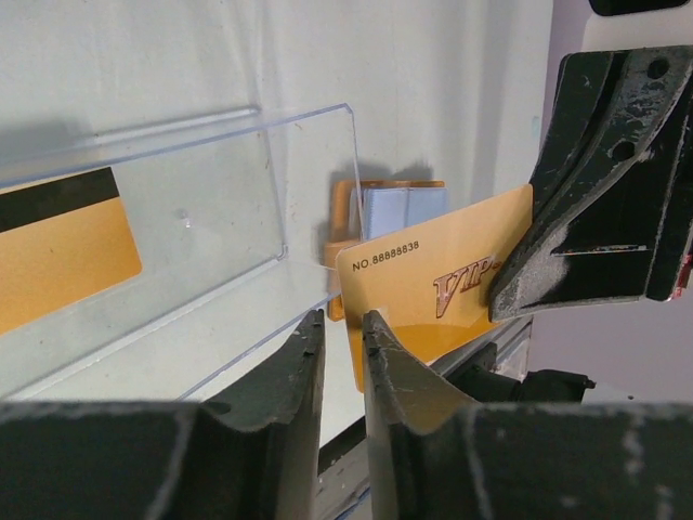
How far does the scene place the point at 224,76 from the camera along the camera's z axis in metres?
0.244

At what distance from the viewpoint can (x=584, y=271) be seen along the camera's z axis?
0.193 m

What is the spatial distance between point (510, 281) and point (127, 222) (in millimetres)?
160

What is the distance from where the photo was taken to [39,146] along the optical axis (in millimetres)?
180

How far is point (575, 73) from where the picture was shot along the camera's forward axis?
0.652 ft

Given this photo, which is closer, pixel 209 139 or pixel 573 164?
pixel 573 164

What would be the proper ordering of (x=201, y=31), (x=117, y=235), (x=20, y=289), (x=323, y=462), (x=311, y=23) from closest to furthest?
(x=20, y=289)
(x=117, y=235)
(x=201, y=31)
(x=311, y=23)
(x=323, y=462)

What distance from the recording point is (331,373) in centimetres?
36.3

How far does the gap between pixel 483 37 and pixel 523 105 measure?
0.177 metres

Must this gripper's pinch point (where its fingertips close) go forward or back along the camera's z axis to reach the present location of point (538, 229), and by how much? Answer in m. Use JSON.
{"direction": "forward", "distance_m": 0.027}

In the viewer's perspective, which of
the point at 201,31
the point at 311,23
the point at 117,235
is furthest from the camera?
the point at 311,23

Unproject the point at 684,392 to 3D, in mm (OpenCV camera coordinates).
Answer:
(522, 205, 710)

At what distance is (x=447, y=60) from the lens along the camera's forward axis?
1.453ft

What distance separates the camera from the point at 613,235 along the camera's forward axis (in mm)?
196

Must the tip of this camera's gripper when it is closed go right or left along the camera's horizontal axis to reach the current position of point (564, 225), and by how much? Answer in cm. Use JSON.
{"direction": "right", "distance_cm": 8.4}

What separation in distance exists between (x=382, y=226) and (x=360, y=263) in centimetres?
22.1

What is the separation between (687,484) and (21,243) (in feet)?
0.654

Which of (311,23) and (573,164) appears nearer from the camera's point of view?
(573,164)

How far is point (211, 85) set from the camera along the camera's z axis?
238 mm

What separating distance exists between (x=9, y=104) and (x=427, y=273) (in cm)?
16.4

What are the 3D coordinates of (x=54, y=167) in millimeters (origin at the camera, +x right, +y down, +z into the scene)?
(-117, -37, 185)

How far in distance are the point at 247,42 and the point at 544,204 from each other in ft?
0.581

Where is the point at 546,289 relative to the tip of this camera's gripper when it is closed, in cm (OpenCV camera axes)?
(8.1, -0.7, 3.6)

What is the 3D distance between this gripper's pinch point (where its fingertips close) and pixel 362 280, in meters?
0.014

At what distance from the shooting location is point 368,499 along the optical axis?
436mm

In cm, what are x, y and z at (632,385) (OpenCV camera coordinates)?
(47.0, 20.5, 75.7)

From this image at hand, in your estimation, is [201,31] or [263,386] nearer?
[263,386]
